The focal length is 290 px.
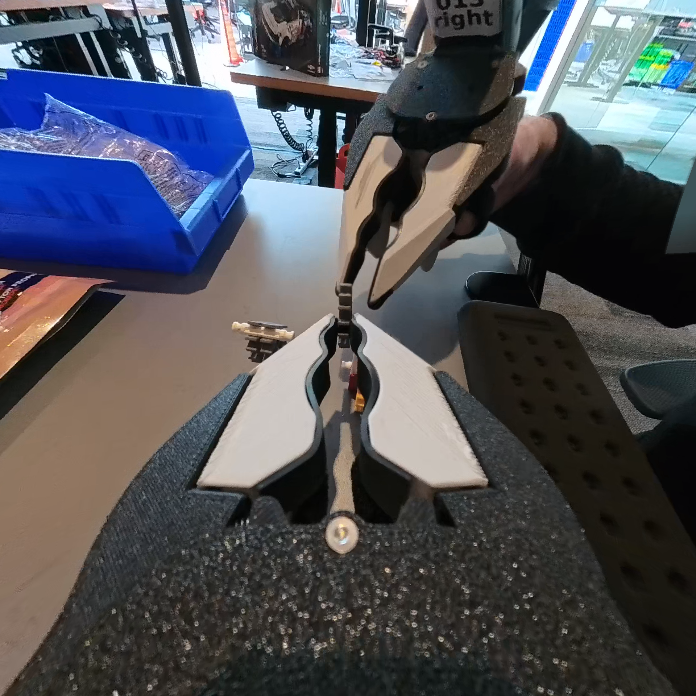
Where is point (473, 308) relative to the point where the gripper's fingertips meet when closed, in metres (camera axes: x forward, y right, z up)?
(0.101, 0.108, 0.019)

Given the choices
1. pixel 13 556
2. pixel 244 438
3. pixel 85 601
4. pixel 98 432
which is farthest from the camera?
pixel 98 432

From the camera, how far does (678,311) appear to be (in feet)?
0.867

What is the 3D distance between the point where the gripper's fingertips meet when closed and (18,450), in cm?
21.1

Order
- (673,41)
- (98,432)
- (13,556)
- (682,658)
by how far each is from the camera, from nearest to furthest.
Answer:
1. (682,658)
2. (13,556)
3. (98,432)
4. (673,41)

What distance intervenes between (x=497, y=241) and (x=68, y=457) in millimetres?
446

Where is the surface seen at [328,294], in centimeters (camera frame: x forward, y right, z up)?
(28.1, -1.9, 5.1)

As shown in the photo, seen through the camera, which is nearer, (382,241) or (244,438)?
(244,438)

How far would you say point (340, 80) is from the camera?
3.863 feet

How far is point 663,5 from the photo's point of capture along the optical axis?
2516mm

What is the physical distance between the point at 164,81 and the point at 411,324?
322.3cm

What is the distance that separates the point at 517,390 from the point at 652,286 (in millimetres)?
182

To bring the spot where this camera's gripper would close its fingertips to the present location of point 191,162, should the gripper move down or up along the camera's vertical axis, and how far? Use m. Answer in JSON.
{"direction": "up", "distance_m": 0.222}

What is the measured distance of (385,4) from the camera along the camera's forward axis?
3.651 metres

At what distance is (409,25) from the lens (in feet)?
6.935

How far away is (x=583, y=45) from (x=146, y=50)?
3.824 meters

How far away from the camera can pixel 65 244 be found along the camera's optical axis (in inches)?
10.17

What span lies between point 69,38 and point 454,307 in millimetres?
3079

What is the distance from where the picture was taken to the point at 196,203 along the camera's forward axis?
268 millimetres

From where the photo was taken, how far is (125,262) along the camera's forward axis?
0.272 metres

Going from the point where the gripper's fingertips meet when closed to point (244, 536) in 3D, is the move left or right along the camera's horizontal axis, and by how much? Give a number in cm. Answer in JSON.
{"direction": "left", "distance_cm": 1.8}

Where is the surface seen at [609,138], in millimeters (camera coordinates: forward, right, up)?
(3033, 2712, 2178)

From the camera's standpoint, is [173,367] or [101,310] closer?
[173,367]

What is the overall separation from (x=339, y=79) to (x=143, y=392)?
1.480 m

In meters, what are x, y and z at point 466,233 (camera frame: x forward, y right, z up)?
(0.195, 0.079, 0.076)

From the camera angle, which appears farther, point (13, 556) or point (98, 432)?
point (98, 432)

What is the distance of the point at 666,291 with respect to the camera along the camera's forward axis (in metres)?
0.256
